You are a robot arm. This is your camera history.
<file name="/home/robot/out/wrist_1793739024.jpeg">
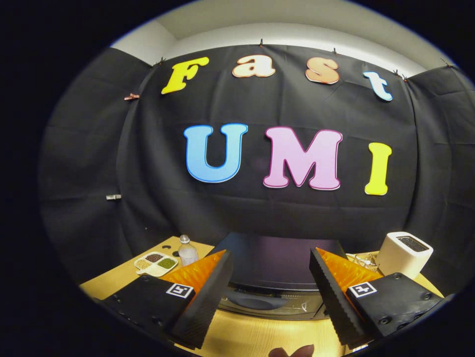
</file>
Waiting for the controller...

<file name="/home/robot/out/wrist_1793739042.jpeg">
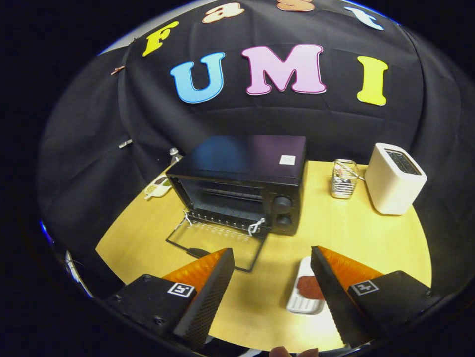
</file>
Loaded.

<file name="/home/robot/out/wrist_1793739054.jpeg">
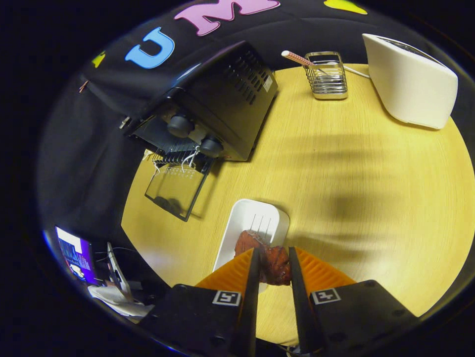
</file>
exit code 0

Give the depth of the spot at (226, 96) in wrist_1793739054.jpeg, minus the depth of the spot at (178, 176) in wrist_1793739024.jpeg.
-57.5 cm

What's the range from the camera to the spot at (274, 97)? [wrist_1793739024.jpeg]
about 67.3 cm

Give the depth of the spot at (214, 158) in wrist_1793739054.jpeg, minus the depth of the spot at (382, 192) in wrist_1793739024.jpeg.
-25.0 cm

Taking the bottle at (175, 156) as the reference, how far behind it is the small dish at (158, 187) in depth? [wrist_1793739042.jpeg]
about 14.7 cm

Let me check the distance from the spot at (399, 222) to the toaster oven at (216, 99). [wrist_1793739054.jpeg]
about 31.8 cm

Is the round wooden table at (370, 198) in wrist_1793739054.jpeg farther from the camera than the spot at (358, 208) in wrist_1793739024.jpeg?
no

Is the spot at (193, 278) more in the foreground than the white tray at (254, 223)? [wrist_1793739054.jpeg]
no

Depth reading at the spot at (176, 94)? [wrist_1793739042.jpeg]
about 74.1 cm

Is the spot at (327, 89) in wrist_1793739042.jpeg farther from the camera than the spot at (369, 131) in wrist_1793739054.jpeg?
yes

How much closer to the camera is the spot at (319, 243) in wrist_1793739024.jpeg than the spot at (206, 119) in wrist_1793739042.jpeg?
46.6 cm

